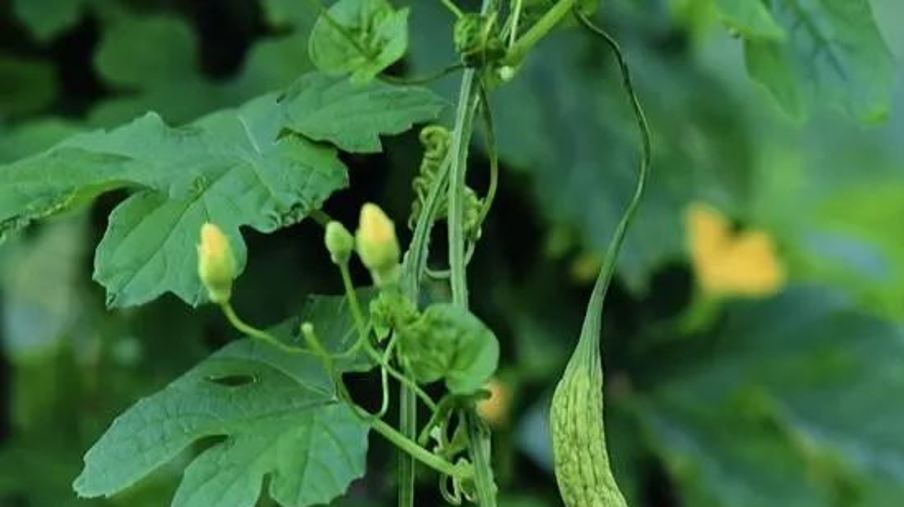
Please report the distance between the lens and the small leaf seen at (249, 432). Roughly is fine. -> 69 centimetres
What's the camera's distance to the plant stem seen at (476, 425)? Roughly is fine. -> 69 centimetres
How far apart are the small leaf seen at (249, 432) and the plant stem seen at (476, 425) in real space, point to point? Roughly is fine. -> 5 centimetres
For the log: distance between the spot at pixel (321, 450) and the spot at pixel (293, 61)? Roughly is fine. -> 34 centimetres
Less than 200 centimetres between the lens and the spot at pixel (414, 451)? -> Yes
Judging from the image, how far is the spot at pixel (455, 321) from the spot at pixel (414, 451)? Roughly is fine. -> 4 centimetres
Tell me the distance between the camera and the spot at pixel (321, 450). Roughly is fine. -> 69 centimetres
